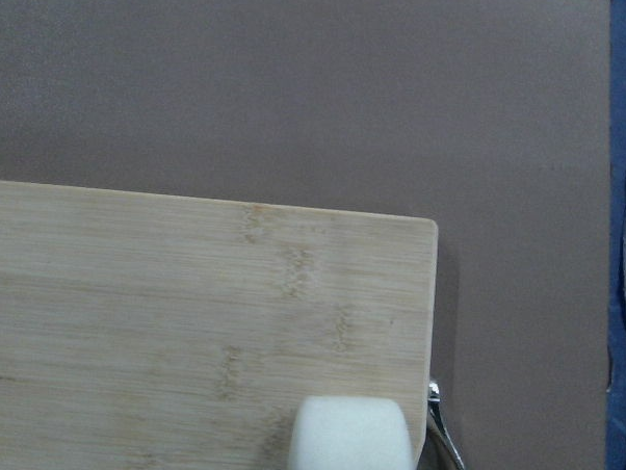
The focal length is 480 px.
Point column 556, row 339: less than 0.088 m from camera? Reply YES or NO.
NO

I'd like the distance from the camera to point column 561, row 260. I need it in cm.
about 19.1 cm

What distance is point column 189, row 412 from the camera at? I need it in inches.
about 6.8 in

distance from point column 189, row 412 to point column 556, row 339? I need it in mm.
about 141 mm

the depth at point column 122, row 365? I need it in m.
about 0.175 m

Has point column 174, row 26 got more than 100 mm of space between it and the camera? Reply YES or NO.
YES

